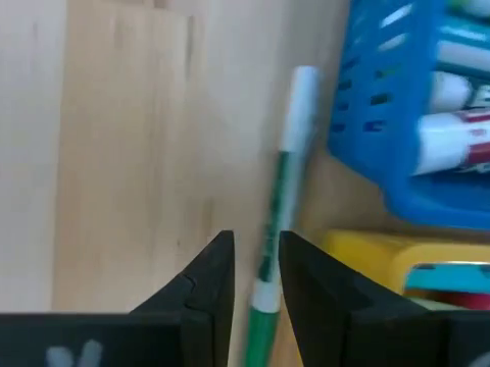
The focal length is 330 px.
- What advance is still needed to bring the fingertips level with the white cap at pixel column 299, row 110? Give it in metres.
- 0.028 m
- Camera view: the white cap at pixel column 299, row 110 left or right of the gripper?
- Right
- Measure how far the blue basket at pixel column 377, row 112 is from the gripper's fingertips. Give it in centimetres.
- 5.3 cm
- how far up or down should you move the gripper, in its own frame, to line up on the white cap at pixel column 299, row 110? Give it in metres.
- Up 0.039 m
